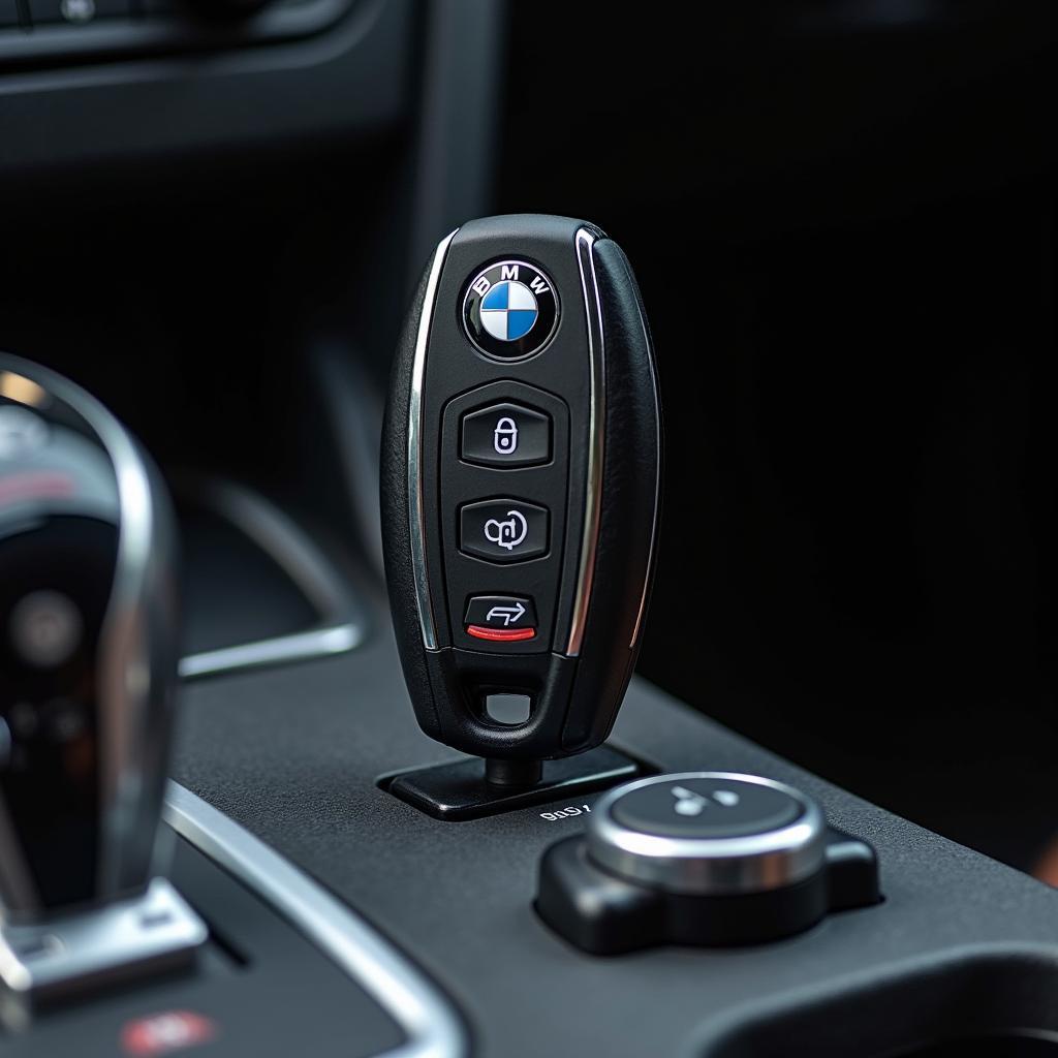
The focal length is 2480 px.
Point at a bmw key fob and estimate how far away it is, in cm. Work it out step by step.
Position in the image: (522, 486)
Edges: (514, 756), (530, 219)
Apparent span = sqrt((530 - 514)**2 + (756 - 219)**2) = 537 px
Physical span ~ 8.0 cm
Depth = focal length * physical span / apparent span = 2480 * 8.0 / 537 = 36.9 cm
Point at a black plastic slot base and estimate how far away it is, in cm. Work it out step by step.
Position in the image: (494, 799)
Edges: (384, 788), (653, 769)
Apparent span = sqrt((653 - 384)**2 + (788 - 769)**2) = 270 px
Physical span ~ 4.2 cm
Depth = focal length * physical span / apparent span = 2480 * 4.2 / 270 = 38.6 cm
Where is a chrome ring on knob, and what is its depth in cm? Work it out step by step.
Position in the image: (710, 853)
Edges: (587, 843), (825, 849)
Apparent span = sqrt((825 - 587)**2 + (849 - 843)**2) = 238 px
Physical span ~ 3.2 cm
Depth = focal length * physical span / apparent span = 2480 * 3.2 / 238 = 33.3 cm
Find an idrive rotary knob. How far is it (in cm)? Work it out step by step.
Position in the image: (702, 867)
Edges: (539, 879), (873, 850)
Apparent span = sqrt((873 - 539)**2 + (879 - 850)**2) = 335 px
Physical span ~ 4.5 cm
Depth = focal length * physical span / apparent span = 2480 * 4.5 / 335 = 33.3 cm
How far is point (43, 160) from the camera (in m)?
0.466
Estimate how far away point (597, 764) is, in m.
0.395
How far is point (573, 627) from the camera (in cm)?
36.7
